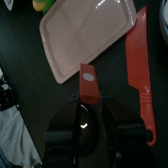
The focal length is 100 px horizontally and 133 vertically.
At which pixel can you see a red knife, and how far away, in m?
(140, 71), 0.208 m

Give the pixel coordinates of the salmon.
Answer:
[89,85]

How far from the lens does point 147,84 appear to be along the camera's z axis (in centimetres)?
20.5

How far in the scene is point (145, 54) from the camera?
0.665ft

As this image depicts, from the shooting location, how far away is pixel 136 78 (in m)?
0.213

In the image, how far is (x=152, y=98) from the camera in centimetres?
20.3

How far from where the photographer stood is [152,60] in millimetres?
199

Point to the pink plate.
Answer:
(84, 37)

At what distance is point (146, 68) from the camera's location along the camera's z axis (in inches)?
8.02
